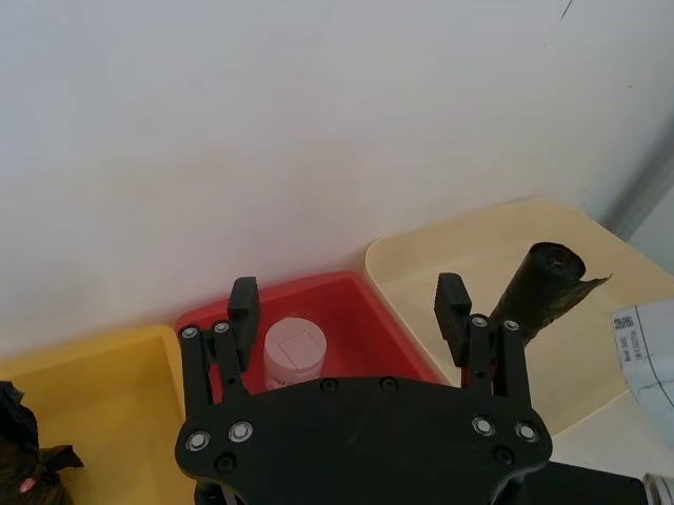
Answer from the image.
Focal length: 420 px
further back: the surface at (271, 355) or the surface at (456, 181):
The surface at (456, 181).
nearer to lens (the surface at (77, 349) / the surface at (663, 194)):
The surface at (77, 349).
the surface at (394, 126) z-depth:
0.368 meters.
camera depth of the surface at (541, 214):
0.616 meters.
